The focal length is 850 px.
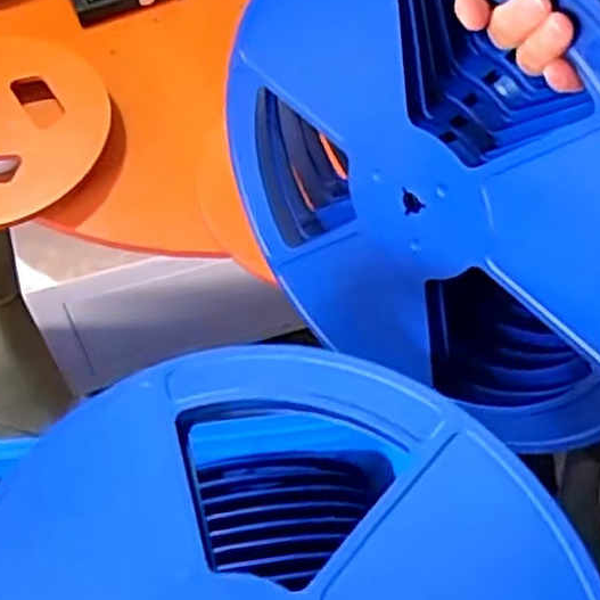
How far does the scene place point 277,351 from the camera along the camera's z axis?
1.491 feet

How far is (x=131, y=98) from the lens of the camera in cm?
98.1

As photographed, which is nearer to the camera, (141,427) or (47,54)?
(141,427)

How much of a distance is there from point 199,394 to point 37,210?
0.52 meters

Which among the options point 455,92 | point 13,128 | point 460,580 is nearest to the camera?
point 460,580

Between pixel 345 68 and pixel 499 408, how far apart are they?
22.4 centimetres

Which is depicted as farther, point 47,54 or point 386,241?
point 47,54

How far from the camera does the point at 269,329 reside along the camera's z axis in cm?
120.7

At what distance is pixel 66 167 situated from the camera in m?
0.92

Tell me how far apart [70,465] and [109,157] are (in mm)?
561

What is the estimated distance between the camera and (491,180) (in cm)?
46.1

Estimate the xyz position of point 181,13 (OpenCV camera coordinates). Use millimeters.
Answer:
(-154, -374, 1067)

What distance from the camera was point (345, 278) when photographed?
588 mm

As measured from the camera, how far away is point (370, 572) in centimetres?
39.6

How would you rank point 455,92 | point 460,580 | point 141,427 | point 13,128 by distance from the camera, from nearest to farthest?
point 460,580
point 141,427
point 455,92
point 13,128

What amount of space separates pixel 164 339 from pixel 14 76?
0.40 metres

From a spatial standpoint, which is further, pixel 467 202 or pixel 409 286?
pixel 409 286

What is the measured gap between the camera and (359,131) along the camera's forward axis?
51.0 centimetres

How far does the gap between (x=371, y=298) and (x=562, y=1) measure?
9.56 inches

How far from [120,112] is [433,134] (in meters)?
0.58

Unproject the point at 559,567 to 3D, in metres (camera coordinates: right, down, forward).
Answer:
(0.110, 0.113, 0.390)

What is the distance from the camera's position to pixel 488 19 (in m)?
0.41

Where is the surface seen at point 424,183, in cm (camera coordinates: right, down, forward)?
(7.1, -6.8, 49.4)
